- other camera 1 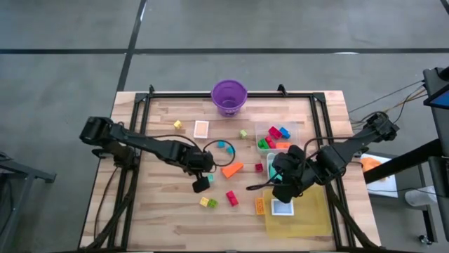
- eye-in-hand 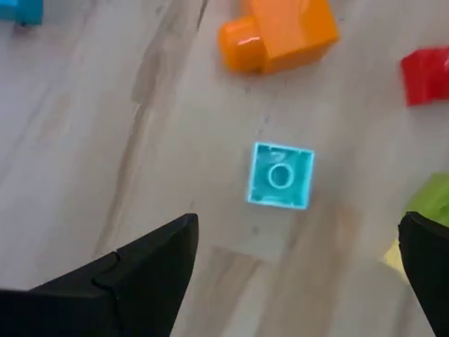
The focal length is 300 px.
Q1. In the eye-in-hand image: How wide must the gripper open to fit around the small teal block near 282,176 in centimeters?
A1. 3.2 centimetres

